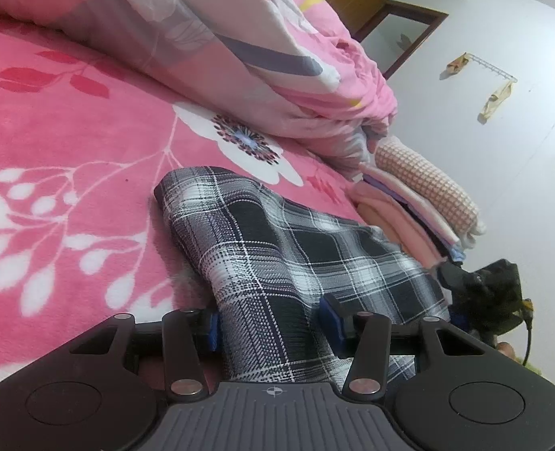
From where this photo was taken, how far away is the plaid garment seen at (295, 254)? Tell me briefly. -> The camera is 17.6 cm from the plaid garment seen at (295, 254).
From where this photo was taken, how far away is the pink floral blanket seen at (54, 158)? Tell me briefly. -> The camera is 13.0 cm from the pink floral blanket seen at (54, 158).
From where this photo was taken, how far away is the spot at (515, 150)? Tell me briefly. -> The camera is 121.9 cm from the spot at (515, 150).
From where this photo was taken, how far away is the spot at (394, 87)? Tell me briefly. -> The camera is 188.0 cm from the spot at (394, 87).
